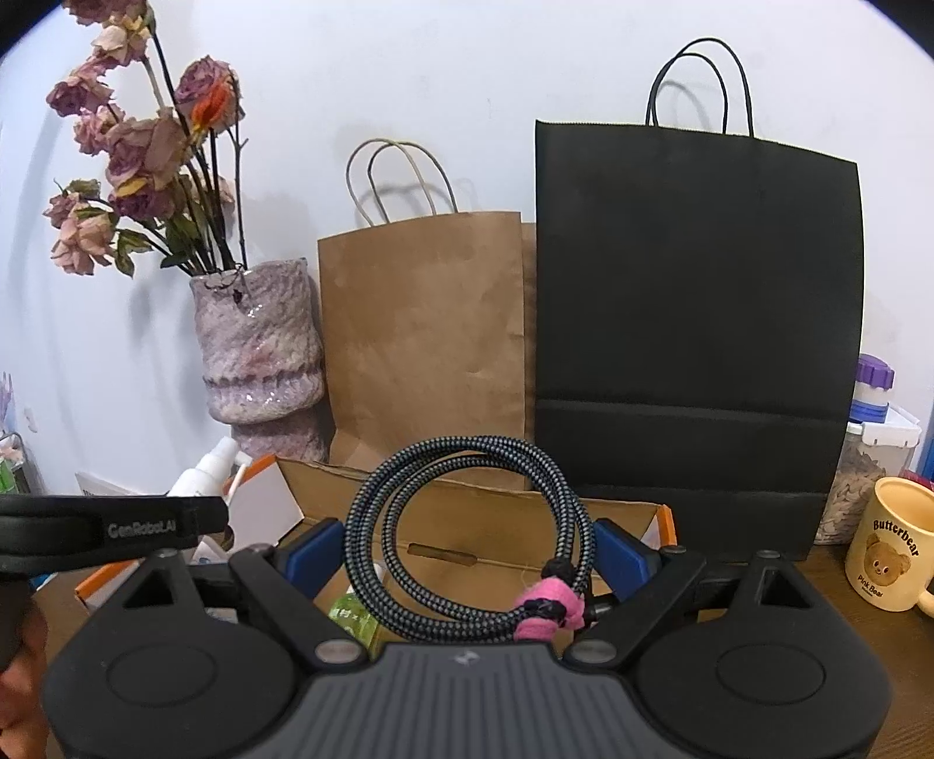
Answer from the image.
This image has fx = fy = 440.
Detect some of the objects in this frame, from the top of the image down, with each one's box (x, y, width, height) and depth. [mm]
black paper bag: [536, 38, 327, 521]; 256 mm
brown paper bag: [319, 139, 208, 332]; 365 mm
ceramic vase: [190, 259, 136, 202]; 364 mm
white plastic bottle: [167, 437, 85, 66]; 205 mm
open cardboard box: [278, 461, 399, 154]; 332 mm

